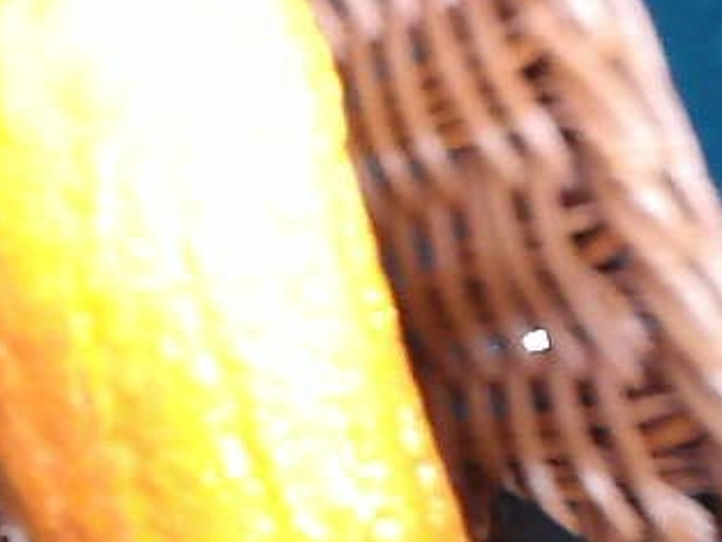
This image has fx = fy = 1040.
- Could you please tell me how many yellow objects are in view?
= Just one.
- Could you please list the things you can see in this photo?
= I can see a bright yellow-orange object with a bumpy surface and some brown woven wicker.
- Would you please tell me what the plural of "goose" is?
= Geese.
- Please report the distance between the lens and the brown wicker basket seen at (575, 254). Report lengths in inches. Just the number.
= 4.8
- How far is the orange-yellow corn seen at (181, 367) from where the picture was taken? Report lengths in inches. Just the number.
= 3.7
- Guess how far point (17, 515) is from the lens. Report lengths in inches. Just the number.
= 4.1
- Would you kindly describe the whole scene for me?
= A yellow-orange object with a bumpy surface fills the left side, and much of it is washed out by bright light. To its right is brown woven wicker, with a patch of dark blue-green in the upper right corner. The picture is a close-up and rather blurry.
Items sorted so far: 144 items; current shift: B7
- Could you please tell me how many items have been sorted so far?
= So far, 144 items have been sorted.
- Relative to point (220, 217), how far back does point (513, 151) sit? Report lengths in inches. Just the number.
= 1.1
